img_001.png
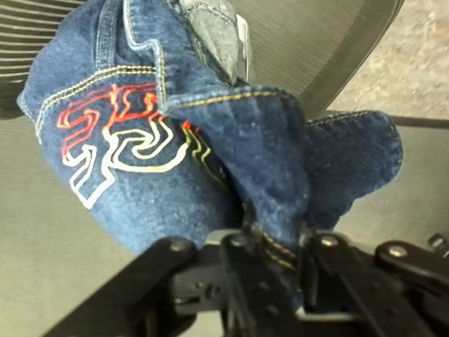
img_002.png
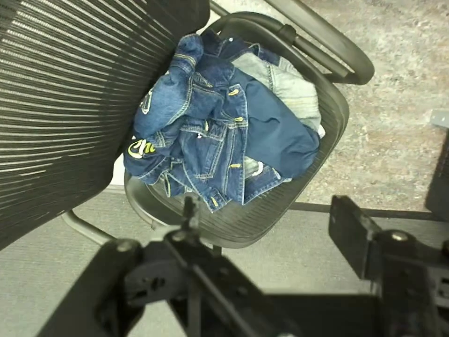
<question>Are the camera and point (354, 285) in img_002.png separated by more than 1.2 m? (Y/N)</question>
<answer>Y</answer>
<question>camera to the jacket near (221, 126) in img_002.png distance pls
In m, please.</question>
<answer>Around 0.710 m.</answer>
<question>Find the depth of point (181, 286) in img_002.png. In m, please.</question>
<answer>Point (181, 286) in img_002.png sits about 0.106 m away.</answer>
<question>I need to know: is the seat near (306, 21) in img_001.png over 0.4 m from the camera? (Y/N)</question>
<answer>Y</answer>
